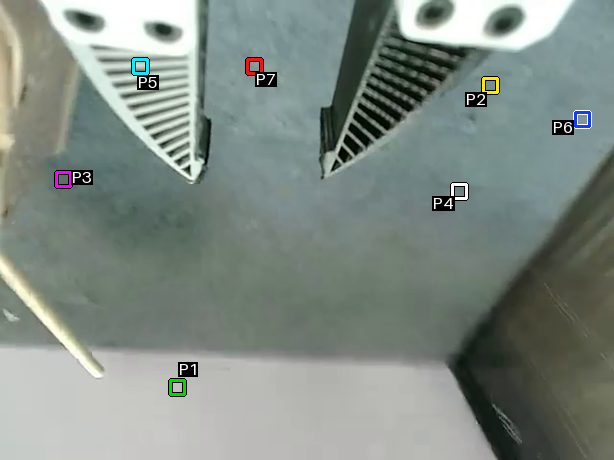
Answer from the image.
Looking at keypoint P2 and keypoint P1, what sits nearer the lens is keypoint P2.
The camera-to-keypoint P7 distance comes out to 32.8 cm.
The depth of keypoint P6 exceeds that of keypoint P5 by 32.2 cm.
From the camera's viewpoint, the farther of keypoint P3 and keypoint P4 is keypoint P4.
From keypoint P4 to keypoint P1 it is 36.0 cm.
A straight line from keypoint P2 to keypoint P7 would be 20.1 cm long.
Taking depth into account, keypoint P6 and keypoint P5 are 43.9 cm apart.
